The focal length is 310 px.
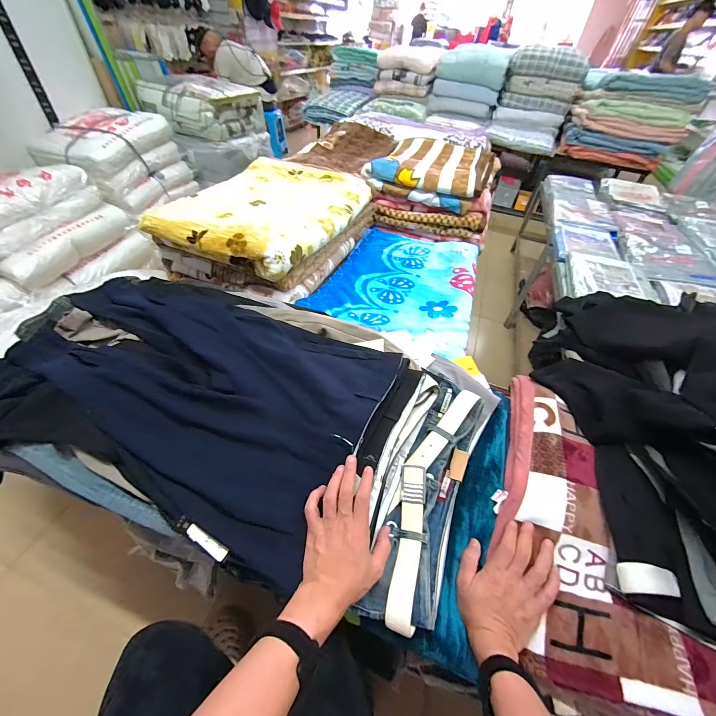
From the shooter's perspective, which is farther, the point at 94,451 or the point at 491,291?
the point at 491,291

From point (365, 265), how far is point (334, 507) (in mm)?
906

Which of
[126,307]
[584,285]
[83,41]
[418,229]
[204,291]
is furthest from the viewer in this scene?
[83,41]

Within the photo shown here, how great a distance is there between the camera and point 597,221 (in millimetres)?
1736

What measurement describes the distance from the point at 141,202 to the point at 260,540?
1941 millimetres

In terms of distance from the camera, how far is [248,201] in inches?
41.10

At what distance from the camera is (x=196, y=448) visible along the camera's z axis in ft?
1.784

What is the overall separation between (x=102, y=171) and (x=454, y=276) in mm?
1757

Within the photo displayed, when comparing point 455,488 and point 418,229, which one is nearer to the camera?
point 455,488

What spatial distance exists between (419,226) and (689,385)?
105.7 centimetres

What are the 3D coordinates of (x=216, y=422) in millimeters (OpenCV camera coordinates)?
(-257, 117, 567)

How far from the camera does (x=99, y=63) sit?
6.061ft

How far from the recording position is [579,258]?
4.225 ft

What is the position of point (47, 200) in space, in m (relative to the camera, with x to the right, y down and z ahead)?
(-1.374, -0.698, 1.382)

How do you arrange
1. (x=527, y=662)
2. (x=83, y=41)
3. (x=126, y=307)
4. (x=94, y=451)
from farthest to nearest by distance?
(x=83, y=41), (x=126, y=307), (x=94, y=451), (x=527, y=662)

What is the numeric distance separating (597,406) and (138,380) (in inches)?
33.33

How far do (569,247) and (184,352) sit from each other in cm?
159.7

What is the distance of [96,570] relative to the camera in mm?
1065

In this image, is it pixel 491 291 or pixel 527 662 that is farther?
pixel 491 291

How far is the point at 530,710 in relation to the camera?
0.298 m

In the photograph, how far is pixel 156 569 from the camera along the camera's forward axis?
113.8 cm

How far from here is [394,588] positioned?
43.3 centimetres

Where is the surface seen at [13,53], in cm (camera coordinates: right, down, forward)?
(-175.2, -155.0, 159.1)
